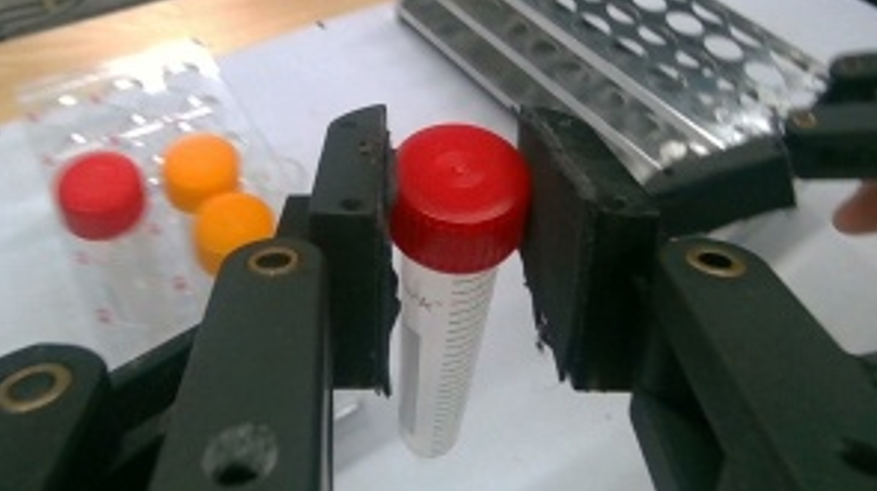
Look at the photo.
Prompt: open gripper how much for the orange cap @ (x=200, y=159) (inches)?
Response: 0.8 inches

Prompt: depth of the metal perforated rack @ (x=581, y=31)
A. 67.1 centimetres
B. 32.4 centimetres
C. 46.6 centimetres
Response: B.

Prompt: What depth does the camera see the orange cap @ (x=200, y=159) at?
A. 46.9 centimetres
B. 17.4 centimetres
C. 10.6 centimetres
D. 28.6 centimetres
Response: B.

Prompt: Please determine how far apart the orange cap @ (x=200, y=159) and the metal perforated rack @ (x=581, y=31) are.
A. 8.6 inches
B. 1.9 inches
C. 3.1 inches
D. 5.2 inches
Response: A.

